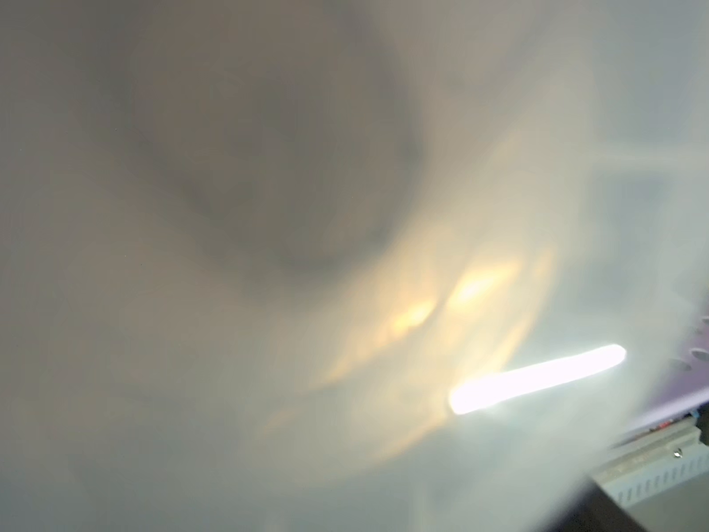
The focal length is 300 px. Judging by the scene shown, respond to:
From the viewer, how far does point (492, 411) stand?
0.668 feet

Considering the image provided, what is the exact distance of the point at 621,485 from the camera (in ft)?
0.88

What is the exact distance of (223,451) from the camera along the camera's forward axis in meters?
0.18

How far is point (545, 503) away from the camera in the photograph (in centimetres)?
6.3

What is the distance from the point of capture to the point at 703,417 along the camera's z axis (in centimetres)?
25.0

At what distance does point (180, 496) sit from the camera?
0.18 meters

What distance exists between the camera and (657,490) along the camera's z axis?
0.919 ft

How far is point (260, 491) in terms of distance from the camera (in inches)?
7.33

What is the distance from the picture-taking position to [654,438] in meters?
0.26
